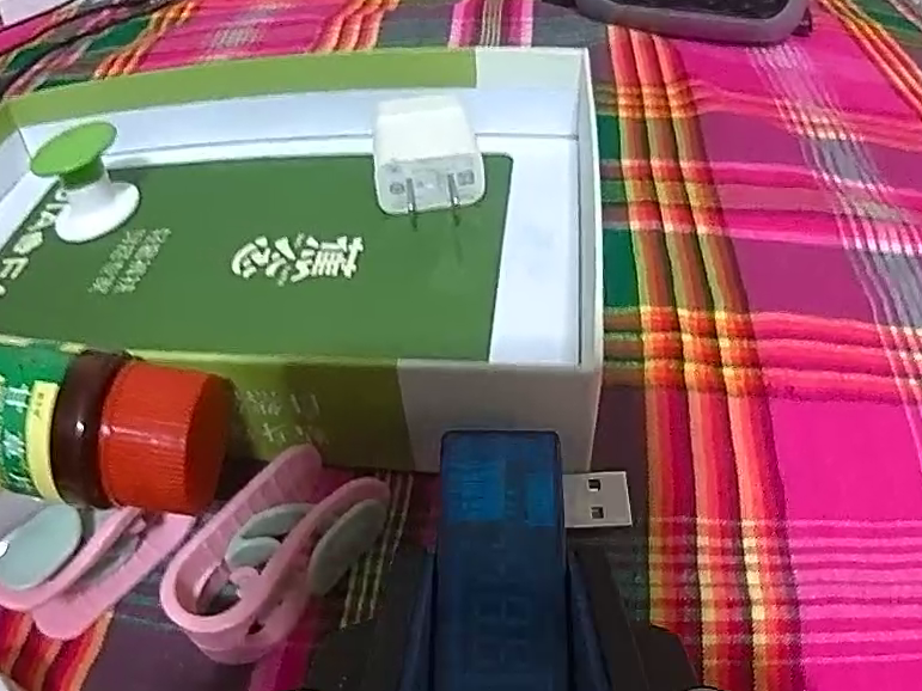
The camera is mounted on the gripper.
To shove the green-and-white suction knob toward the middle of the image, which side of it do you press on, right or left?
left
Counting objects from the left edge of the photo, would the white charger plug be counted before the red cap at column 168, row 438?
no
Suppose someone mistakenly exchanged the positions of the white charger plug and the red cap at column 168, row 438. Would the red cap at column 168, row 438 end up on the left or right of the white charger plug from this camera's view?
right
If an editor dragged the two together until they overlapped, respecting occlusion by depth, which of the white charger plug or the red cap at column 168, row 438 would get covered?
the white charger plug
